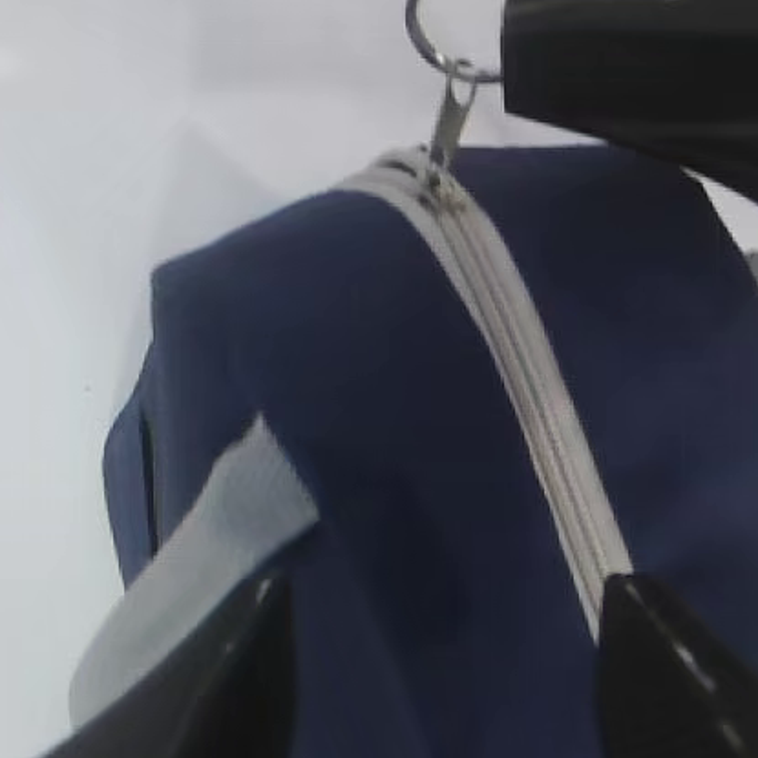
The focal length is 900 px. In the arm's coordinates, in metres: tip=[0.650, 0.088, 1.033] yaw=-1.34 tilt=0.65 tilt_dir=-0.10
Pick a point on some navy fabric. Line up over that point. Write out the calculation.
Navy fabric: at (395, 450)
Going straight down, the gripper lands at: (425, 663)
Error right in the image ≈ -0.006 m
Error up in the image ≈ 0.032 m
Image right, in the arm's axes = (cos(yaw), sin(yaw)) = (cos(-1.34), sin(-1.34)) = (0.229, -0.973)
Image up, in the arm's axes = (-sin(yaw), cos(yaw)) = (0.973, 0.229)
Move = error right × image right + error up × image up = -0.006 × (0.229, -0.973) + 0.032 × (0.973, 0.229) = (0.030, 0.013) m
New position = tip + move = (0.650, 0.088) + (0.030, 0.013) = (0.680, 0.101) m
Distance to move = √(0.030² + 0.013²) = 0.033 m
Already lined up (within 0.02 m)? 0.033 ≥ 0.02, so no
